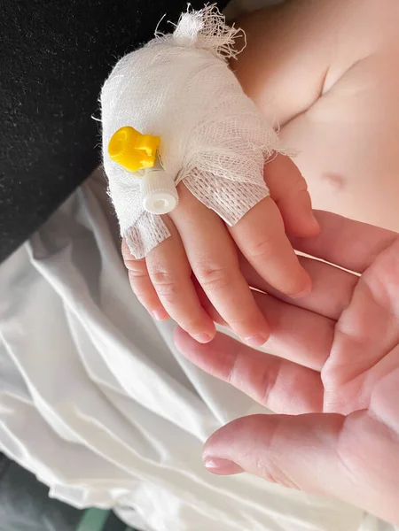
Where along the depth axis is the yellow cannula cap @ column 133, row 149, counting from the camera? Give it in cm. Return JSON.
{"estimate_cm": 27.5}
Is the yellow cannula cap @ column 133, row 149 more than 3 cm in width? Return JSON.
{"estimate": false}
